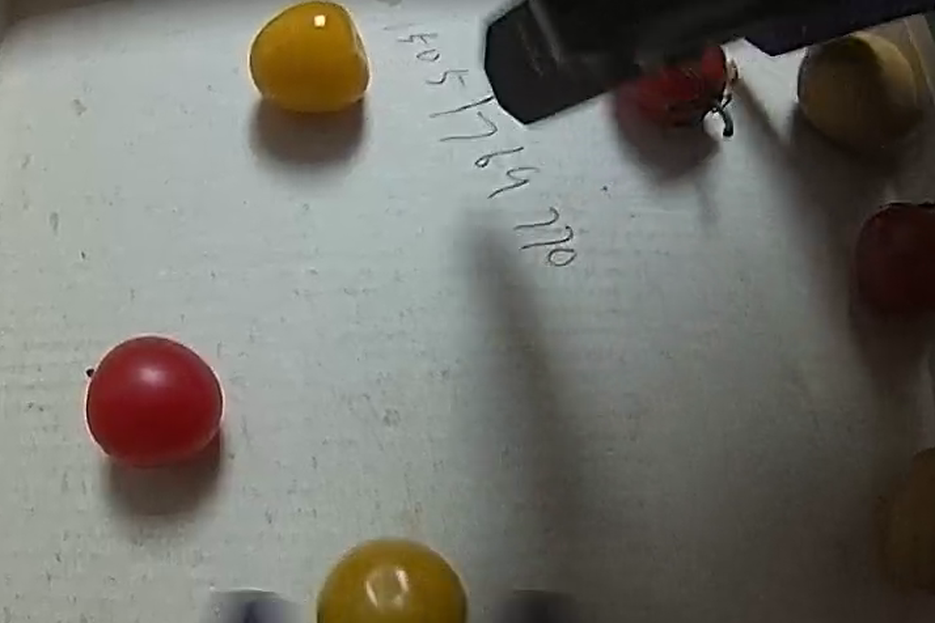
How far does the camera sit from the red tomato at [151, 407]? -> About 12.0 centimetres.
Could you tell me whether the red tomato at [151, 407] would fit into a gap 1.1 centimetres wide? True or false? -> False
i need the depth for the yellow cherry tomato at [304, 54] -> 13.4 centimetres.
